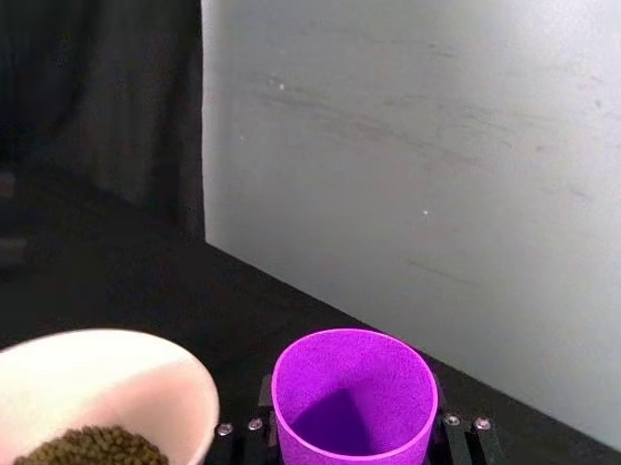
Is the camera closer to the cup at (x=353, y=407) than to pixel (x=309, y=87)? Yes.
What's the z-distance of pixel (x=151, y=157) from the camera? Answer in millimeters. 863 mm.
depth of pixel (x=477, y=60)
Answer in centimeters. 60.0 cm.
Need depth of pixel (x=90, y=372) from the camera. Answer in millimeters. 267 mm.
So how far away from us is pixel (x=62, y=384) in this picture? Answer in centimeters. 26.2 cm.
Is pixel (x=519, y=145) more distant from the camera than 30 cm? Yes.
